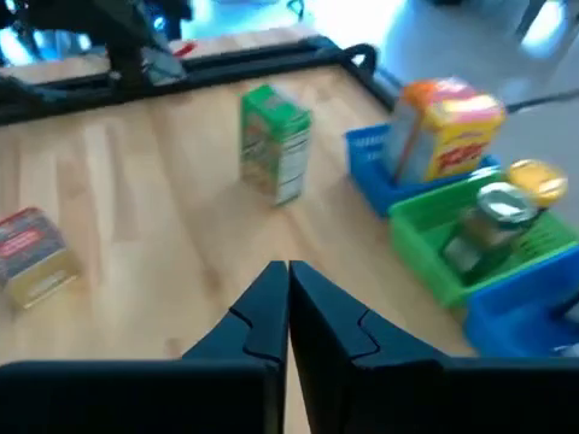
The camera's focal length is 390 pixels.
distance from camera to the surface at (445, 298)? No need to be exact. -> around 15 in
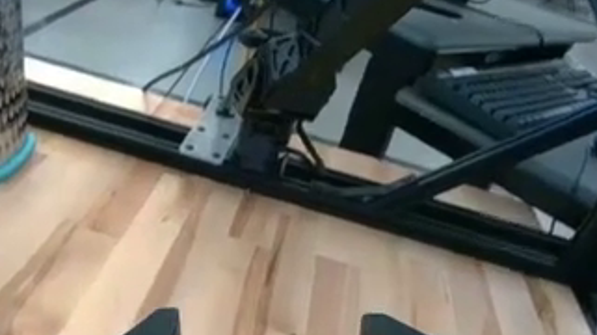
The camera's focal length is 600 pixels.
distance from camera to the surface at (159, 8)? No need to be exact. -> around 158 in
